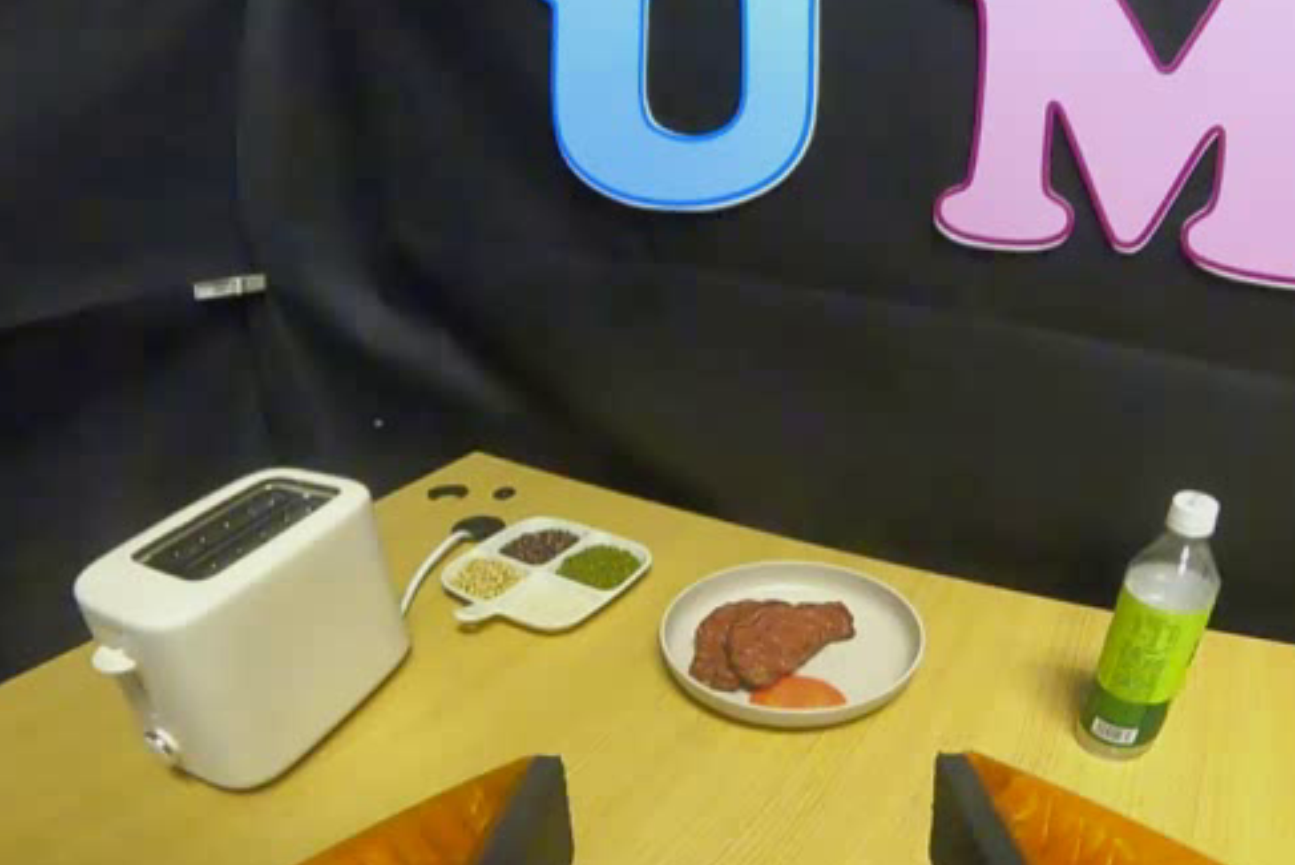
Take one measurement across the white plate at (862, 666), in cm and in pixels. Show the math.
Real size: about 20.3 cm
Edge pixels: (660, 645), (924, 645)
Size in pixels = 924 - 660 = 264 px
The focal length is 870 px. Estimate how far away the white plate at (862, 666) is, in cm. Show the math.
Distance from the camera = focal length * real size / size in pixels = 870 * 20.3 / 264 = 66.9 cm
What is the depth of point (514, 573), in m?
0.727
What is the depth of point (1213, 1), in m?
0.540
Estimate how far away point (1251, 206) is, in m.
0.592
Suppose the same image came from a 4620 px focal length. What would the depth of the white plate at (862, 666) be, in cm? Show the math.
Distance from the camera = focal length * real size / size in pixels = 4620 * 20.3 / 264 = 355.2 cm
